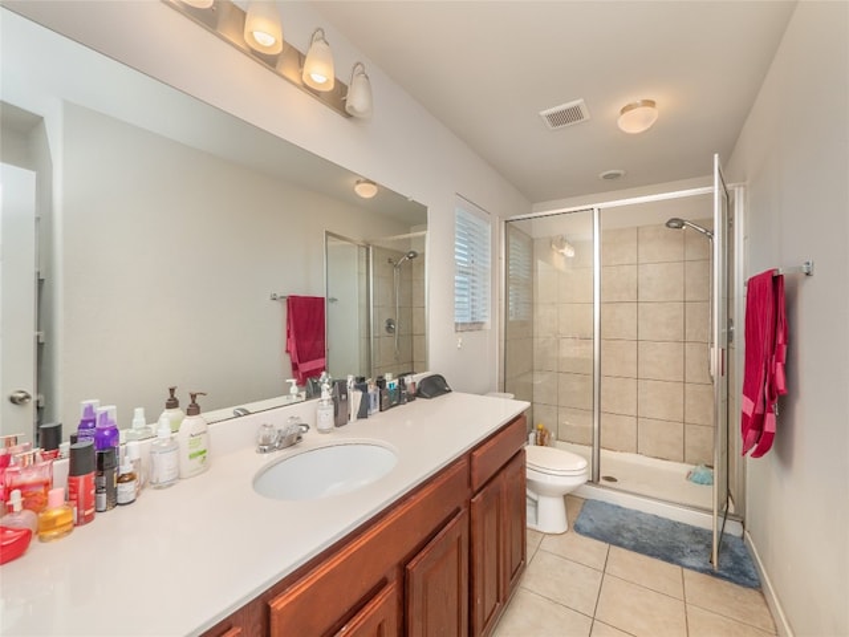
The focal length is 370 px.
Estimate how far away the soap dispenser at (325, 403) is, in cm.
134.2
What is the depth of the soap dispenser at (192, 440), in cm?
98.2
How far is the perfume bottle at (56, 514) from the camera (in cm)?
68.8
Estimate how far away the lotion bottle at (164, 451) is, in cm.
90.1
